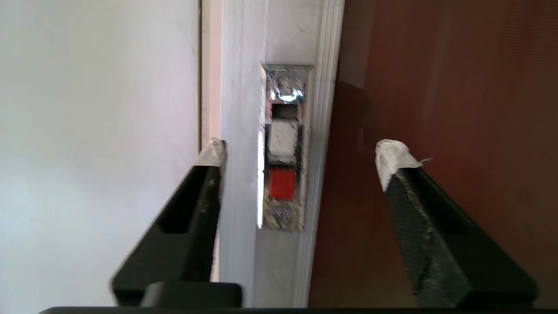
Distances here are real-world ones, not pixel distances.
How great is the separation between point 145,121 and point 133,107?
1.04 inches

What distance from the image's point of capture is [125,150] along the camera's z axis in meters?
0.434

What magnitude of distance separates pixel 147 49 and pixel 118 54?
4.4cm

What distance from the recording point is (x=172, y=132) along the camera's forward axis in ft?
1.381

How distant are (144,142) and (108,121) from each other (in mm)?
62

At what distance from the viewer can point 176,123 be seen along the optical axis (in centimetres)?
41.7

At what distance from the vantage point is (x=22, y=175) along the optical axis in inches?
18.62

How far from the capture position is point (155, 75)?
1.308ft

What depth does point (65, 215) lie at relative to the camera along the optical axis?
48.2cm

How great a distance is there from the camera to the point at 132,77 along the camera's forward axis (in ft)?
1.320

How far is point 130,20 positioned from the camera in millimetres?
380

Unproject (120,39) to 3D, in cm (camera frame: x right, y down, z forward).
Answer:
(-22.0, -16.6, 39.0)

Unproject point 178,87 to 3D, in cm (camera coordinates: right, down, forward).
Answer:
(-14.4, -10.1, 40.2)

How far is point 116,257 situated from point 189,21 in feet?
1.362

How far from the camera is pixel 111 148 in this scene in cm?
43.6

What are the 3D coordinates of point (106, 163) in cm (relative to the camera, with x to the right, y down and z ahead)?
(-27.3, 1.0, 44.4)

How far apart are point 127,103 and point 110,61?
0.203 ft

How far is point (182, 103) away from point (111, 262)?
0.323 m
